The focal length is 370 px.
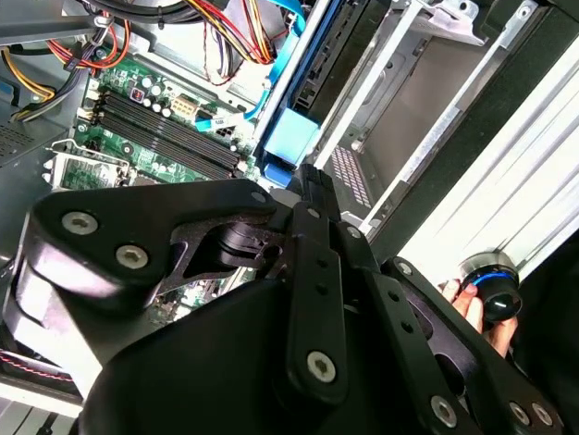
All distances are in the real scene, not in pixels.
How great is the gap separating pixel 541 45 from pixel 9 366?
407 mm

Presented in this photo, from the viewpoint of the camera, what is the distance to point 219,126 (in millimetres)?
287

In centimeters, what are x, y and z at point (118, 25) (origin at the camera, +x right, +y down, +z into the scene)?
(-14.2, -16.0, 30.0)

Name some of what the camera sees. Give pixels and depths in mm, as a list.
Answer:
- blue-ringed button (494, 293): 392 mm

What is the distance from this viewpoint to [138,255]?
72 millimetres

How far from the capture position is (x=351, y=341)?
0.085m

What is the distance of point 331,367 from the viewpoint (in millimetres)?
66

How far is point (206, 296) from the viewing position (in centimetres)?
44.1

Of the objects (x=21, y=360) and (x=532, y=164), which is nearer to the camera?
(x=21, y=360)

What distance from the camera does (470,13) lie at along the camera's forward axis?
0.164 meters

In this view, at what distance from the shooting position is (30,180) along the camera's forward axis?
1.049ft

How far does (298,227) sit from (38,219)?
6.6 cm

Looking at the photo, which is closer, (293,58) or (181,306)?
(293,58)

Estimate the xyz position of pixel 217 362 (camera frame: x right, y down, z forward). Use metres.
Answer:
(-0.013, 0.026, 0.065)

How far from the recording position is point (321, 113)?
0.637 feet

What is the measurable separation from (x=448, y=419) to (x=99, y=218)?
0.257 feet

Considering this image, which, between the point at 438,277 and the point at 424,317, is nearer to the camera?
the point at 424,317

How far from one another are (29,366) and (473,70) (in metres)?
0.371
